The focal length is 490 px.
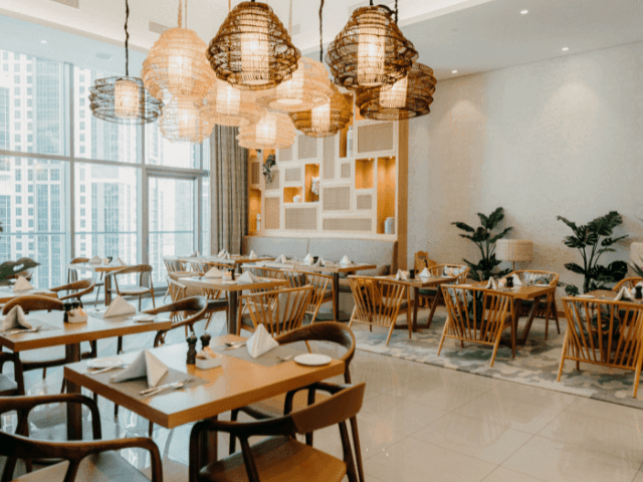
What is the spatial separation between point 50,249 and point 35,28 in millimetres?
3455

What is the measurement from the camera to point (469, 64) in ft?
25.3

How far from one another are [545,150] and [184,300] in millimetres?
6132

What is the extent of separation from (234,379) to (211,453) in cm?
41

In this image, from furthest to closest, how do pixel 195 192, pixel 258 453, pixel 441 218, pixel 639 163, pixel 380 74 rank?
pixel 195 192 > pixel 441 218 > pixel 639 163 > pixel 380 74 > pixel 258 453

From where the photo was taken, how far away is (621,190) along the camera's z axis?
6.92 metres

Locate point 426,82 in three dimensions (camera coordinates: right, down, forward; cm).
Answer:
(74, -112, 345)

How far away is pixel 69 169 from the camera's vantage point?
317 inches

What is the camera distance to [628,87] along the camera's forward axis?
22.4ft

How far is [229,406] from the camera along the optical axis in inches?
70.0

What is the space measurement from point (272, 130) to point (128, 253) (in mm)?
5742

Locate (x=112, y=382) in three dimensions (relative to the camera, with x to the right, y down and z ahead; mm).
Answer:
(-838, 564, 1913)

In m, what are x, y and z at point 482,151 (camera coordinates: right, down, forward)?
(2.66, -1.49, 8.13)

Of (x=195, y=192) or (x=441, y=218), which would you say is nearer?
(x=441, y=218)

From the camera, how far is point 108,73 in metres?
8.46

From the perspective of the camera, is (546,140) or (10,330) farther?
(546,140)

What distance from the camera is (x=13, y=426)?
3.23m

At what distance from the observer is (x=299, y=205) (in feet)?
31.6

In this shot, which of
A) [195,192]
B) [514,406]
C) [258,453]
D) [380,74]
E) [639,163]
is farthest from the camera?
[195,192]

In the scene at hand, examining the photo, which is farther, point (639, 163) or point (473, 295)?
point (639, 163)

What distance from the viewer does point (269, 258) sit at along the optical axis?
902cm

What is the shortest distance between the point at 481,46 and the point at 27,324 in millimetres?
6573

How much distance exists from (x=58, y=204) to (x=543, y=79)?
8.05 metres
